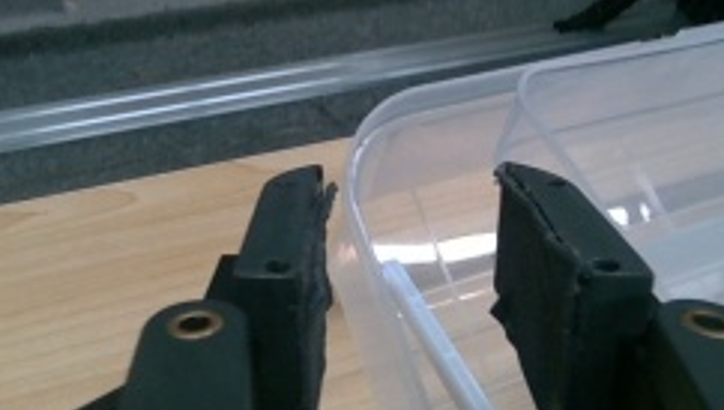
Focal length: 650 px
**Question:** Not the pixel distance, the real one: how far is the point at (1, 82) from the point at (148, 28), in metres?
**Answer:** 0.283 m

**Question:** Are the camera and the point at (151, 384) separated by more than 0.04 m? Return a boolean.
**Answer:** true

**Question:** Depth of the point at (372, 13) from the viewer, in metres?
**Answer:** 1.356 m

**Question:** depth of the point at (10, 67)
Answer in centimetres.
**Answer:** 115.0 cm

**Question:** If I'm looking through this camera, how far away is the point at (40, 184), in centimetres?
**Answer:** 102.9 cm

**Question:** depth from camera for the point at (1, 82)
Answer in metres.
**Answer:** 1.127 m

